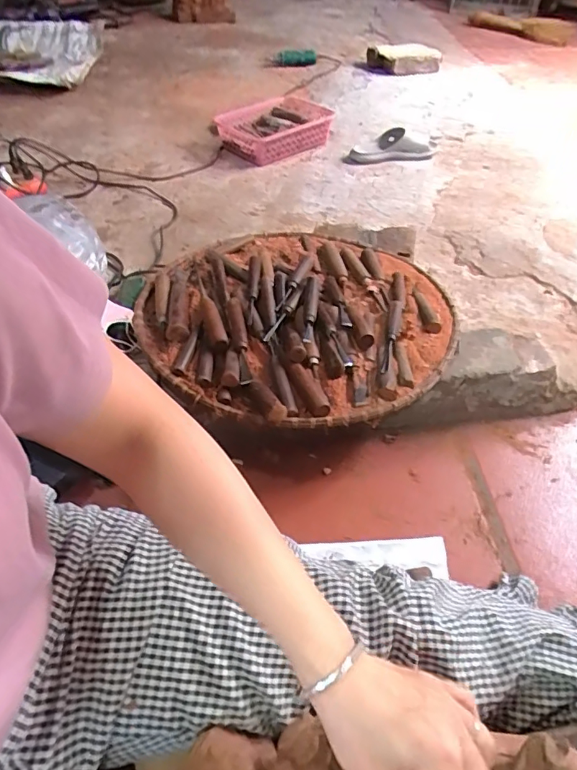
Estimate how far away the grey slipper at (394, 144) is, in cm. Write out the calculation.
Opposite edges: (344, 157), (433, 151)
Physical size across the view: about 23.9 cm
Apparent size = sqrt((433 - 344)^2 + (157 - 151)^2) = 89 px
Focal length: about 500 px
Depth = focal length * physical size / apparent size = 500 * 23.9 / 89 = 134.3 cm
